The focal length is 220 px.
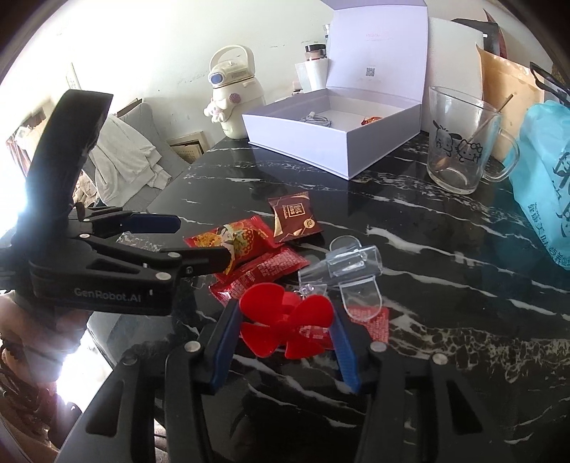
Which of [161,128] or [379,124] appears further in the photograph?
[161,128]

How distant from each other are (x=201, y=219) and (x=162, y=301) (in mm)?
168

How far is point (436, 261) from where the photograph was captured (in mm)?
146

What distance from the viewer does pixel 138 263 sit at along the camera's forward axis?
93 mm

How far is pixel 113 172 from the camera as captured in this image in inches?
25.12

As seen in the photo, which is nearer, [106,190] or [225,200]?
[225,200]

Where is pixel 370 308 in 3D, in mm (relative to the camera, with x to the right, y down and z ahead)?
(57, 41, 132)

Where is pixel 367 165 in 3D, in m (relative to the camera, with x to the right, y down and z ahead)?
(0.102, -0.099, 0.241)

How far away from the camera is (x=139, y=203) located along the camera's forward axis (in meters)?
0.753

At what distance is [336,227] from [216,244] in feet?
0.342

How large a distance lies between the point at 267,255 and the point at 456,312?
0.154 m

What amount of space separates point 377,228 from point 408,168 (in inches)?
4.77

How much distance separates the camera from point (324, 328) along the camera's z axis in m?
0.116

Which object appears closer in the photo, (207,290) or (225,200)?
(207,290)

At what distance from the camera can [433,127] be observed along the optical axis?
16.4cm

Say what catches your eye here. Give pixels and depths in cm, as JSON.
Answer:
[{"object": "black marble table", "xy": [427, 221], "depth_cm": 17.4}, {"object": "red toy propeller", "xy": [285, 320], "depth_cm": 10.7}]

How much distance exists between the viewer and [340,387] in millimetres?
108

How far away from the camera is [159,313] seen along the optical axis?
0.289 ft
